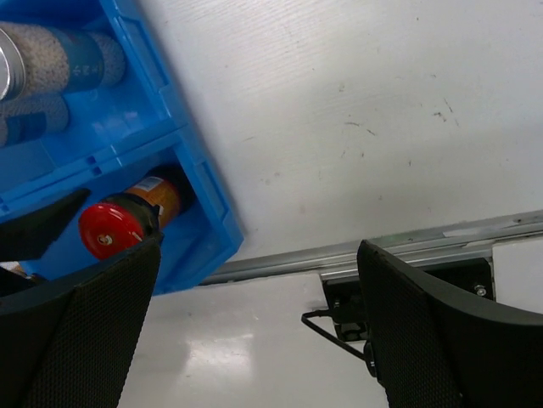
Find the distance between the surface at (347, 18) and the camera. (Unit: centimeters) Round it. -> about 31 centimeters
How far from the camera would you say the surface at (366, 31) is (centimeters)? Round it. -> about 32 centimeters
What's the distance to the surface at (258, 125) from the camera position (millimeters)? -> about 375 millimeters
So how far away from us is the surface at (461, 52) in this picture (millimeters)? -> about 308 millimeters
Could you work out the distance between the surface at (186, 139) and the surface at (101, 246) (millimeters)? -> about 134 millimeters
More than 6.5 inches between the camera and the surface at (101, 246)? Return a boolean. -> true
